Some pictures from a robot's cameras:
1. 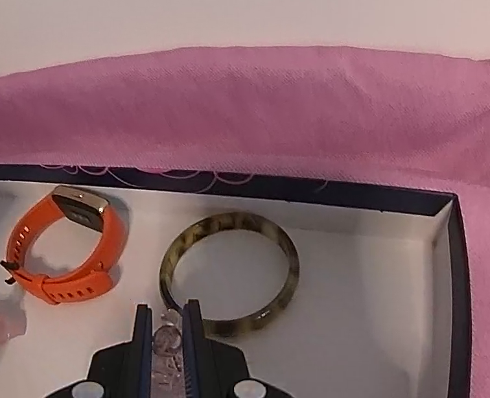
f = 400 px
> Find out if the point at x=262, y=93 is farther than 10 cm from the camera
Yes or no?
yes
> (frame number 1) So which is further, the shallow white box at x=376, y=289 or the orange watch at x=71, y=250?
The orange watch, it's more distant.
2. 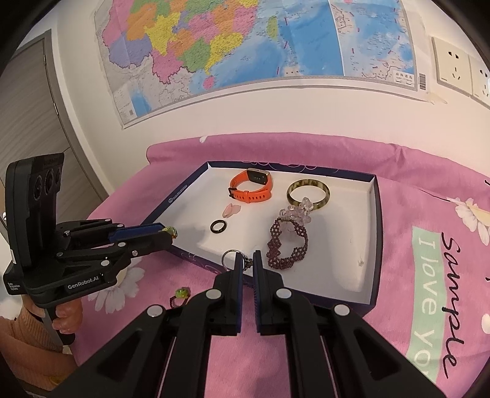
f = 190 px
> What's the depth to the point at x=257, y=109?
Estimated at 34.3 cm.
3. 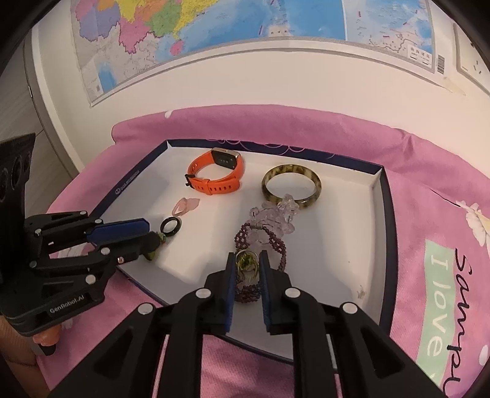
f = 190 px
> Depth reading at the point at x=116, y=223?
Looks like 13.3 cm.
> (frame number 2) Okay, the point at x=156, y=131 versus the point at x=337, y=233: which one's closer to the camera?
I'd say the point at x=337, y=233.
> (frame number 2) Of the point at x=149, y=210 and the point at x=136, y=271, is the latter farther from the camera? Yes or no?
no
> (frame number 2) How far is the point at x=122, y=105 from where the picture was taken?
About 51.2 cm from the camera.
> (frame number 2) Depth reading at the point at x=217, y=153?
It's about 43.6 cm away.
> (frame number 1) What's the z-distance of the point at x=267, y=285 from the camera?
About 16.9 cm.
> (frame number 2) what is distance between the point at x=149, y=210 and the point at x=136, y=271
My estimate is 14.2 cm.
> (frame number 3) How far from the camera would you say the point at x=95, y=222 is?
Close to 12.3 cm.
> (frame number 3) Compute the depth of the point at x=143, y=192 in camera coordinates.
The point at x=143, y=192 sits about 22.6 cm away.
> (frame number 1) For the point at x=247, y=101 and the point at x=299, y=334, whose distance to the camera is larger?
The point at x=247, y=101 is deeper.
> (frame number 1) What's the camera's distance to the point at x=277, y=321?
It's 15.7 cm away.
